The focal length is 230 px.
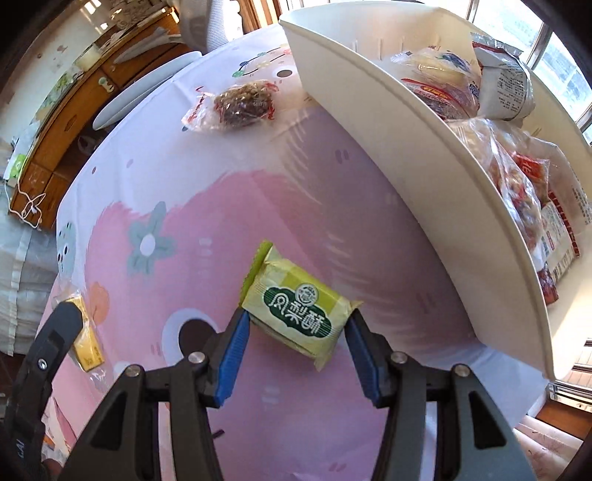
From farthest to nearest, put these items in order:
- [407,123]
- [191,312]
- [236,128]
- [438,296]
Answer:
[236,128] > [191,312] > [438,296] > [407,123]

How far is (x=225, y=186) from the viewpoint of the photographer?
0.578 feet

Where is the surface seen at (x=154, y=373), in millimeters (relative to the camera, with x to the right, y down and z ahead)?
(-56, 47, 68)

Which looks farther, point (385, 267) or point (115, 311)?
point (115, 311)

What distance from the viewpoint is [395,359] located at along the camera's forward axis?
0.074 meters

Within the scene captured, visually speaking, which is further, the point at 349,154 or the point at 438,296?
the point at 349,154

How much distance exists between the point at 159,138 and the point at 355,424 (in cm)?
34.3

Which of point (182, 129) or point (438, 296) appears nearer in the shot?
point (438, 296)

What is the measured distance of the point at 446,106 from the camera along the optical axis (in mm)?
143

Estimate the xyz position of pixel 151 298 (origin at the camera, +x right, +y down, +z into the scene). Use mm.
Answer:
(-129, 39, 170)

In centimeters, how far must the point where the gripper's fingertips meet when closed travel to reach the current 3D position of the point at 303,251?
4.8

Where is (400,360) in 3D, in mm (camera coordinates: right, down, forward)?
(40, 40, 73)

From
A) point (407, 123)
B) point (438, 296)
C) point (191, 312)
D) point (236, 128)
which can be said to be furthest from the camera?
point (236, 128)

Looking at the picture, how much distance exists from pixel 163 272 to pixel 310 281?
5.34 inches

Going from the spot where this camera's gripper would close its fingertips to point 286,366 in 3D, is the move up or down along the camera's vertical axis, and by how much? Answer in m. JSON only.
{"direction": "down", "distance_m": 0.041}

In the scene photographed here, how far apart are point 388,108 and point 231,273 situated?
14.7cm

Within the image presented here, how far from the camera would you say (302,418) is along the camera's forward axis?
13.5 centimetres

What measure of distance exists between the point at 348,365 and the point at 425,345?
0.186 ft

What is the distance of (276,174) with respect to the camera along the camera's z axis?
0.171 m

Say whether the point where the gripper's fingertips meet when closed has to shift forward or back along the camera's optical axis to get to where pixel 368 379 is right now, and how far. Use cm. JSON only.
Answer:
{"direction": "back", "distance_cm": 5.6}

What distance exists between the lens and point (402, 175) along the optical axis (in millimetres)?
120

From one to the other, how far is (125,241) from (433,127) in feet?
0.871

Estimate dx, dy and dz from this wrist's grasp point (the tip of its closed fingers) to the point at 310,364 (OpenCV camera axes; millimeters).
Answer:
(8, 39, 13)

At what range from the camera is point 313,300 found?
0.110 meters

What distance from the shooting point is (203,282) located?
0.164 meters

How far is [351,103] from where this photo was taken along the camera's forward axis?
0.381 feet

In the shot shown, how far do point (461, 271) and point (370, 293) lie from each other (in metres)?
0.063
